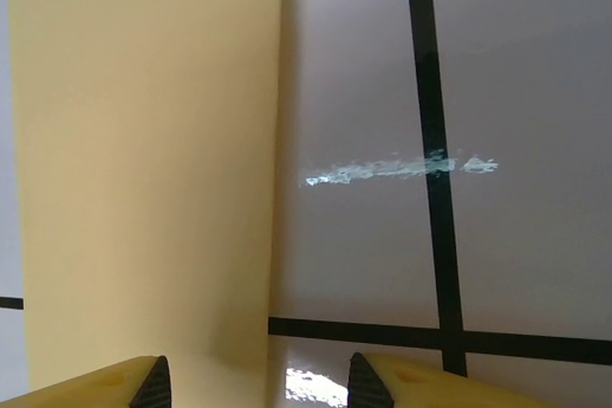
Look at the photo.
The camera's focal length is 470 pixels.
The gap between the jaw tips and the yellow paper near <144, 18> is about 8.6 centimeters.
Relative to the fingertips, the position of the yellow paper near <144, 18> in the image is higher.
